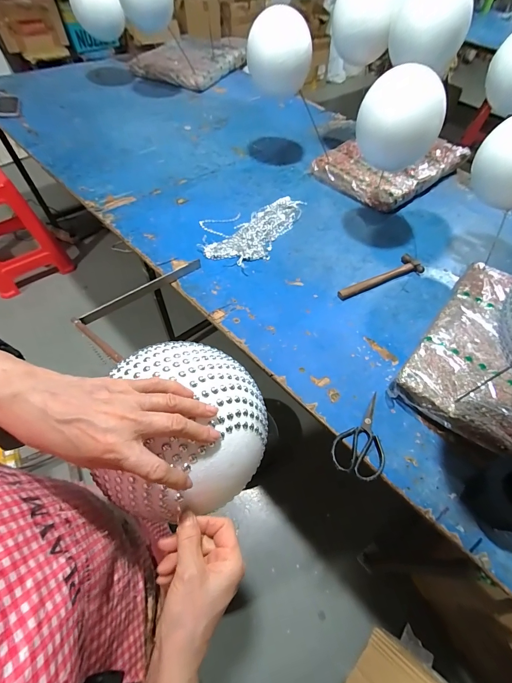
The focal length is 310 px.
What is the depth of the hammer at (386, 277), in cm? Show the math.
Opposite edges: (337, 294), (422, 264)
Actual span parallel to the image plane: about 24.1 cm
Span in pixels = sqrt((422 - 337)^2 + (294 - 264)^2) = 90 px
Distance = focal length * actual span / span in pixels = 310 * 24.1 / 90 = 83.0 cm
